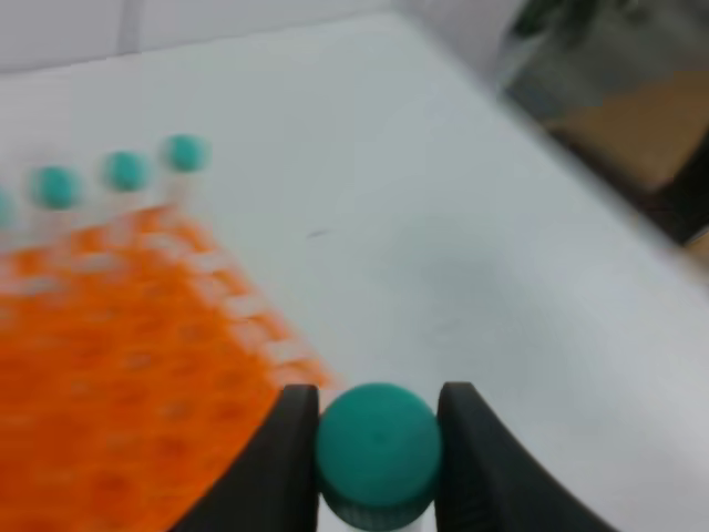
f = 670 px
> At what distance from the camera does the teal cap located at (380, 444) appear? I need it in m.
0.105 m
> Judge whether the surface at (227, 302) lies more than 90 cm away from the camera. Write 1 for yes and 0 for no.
0
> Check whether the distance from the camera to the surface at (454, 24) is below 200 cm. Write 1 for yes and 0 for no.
1
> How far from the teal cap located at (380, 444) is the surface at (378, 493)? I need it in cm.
0.8 cm
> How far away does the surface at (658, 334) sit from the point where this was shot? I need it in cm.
61.6 cm
